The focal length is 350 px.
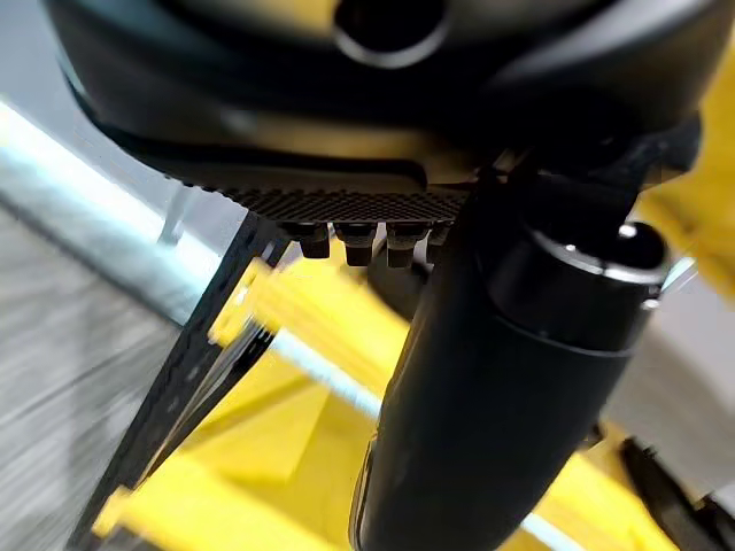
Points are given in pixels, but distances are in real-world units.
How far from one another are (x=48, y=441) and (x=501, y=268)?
882mm

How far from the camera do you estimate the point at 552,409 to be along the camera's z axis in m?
0.069

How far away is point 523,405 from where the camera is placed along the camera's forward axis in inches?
2.73

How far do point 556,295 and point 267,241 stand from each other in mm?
337

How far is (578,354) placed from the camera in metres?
0.062

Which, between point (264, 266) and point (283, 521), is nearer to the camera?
point (264, 266)

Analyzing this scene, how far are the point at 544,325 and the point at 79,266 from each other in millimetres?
1226

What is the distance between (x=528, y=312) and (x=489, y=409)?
2.3cm

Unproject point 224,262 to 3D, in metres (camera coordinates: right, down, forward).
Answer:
(-0.167, -0.028, 0.370)

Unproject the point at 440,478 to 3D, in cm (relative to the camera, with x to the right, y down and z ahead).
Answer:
(1.4, 4.6, 8.4)

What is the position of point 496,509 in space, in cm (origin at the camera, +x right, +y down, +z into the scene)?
(2.8, 5.3, 8.4)

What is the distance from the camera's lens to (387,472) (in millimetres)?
95

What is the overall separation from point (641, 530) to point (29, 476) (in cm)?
92.6

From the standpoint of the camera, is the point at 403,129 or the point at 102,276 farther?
the point at 102,276

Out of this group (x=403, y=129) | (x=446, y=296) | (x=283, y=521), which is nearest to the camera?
(x=403, y=129)

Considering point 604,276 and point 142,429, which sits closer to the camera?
point 604,276

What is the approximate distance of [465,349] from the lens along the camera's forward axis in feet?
0.228

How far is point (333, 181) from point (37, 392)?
0.920 m

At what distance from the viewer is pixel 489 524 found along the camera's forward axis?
0.287 feet

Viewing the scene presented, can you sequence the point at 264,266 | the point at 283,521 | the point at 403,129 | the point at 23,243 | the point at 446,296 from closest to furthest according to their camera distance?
the point at 403,129 < the point at 446,296 < the point at 264,266 < the point at 283,521 < the point at 23,243

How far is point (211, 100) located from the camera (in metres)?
0.048

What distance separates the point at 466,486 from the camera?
83 mm

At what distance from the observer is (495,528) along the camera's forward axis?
8.8 cm
